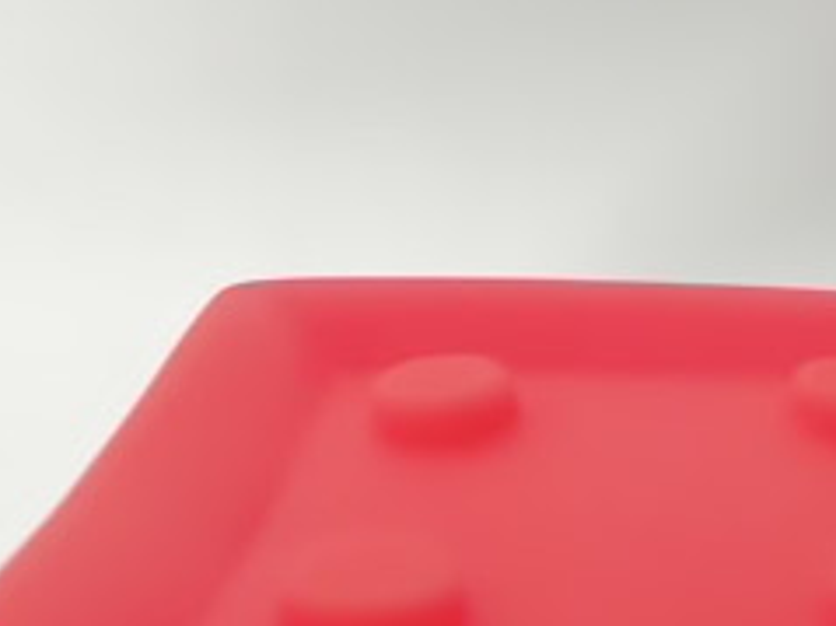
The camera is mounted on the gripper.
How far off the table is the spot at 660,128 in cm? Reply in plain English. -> It's 0.0 centimetres up.
